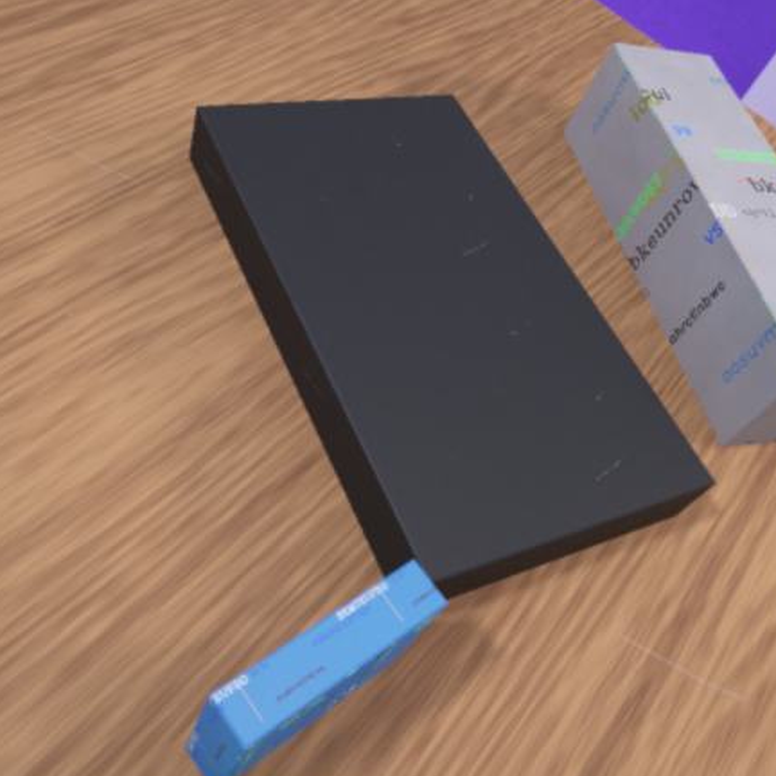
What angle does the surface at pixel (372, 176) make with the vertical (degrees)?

90

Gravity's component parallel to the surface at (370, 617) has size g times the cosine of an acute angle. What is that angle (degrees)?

90

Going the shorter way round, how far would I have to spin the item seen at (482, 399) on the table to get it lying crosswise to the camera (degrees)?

64

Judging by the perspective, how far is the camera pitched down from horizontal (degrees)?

50

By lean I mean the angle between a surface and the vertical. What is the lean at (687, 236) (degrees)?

0

